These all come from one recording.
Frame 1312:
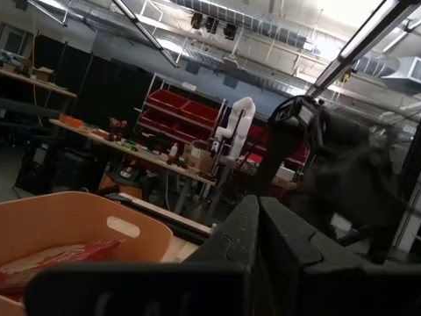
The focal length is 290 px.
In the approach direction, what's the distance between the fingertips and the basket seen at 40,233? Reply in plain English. About 9.9 inches along the axis.
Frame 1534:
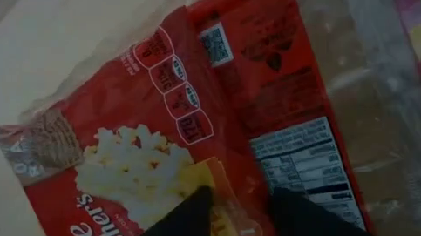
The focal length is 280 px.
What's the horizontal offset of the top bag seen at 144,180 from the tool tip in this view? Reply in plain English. For the top bag seen at 144,180: 1.6 inches left.
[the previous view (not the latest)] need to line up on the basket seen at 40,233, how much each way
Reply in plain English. It needs 11.6 inches left and 7.2 inches down.
